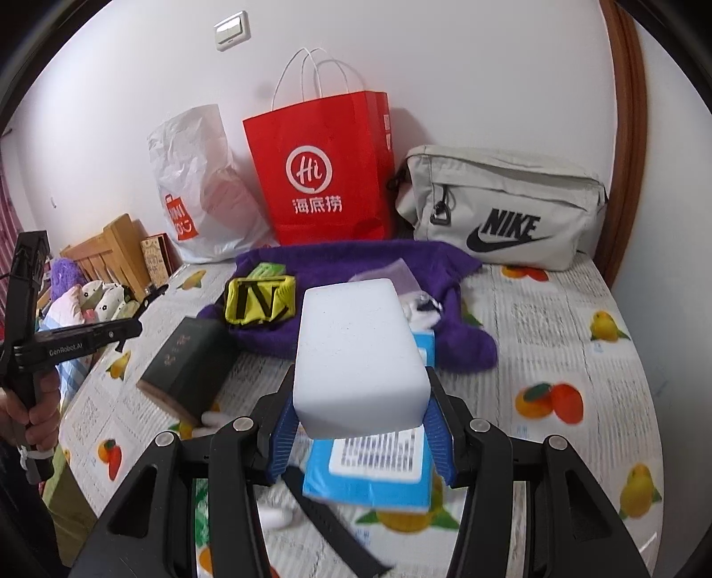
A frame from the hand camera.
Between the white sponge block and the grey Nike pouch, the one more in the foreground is the white sponge block.
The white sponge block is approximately 5 centimetres in width.
